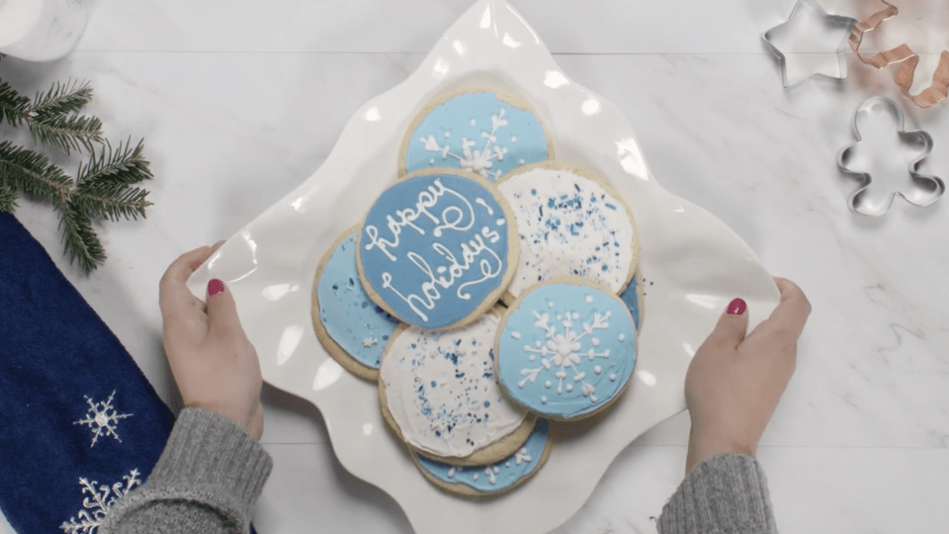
The image puts the gingerbread man cookie cutter at (887, 159) at a depth of 647mm.
As far as I can tell, the white frosted cookie at (450, 395) is 567mm from the camera.
Of the two, the spot at pixel (166, 113) and the decorated sugar cookie at (438, 248), the one nearest the camera is the decorated sugar cookie at (438, 248).
Seen from the camera, the spot at pixel (514, 37) lies at a depth of 586mm.
From the lens, the spot at pixel (821, 88) is about 649mm away.
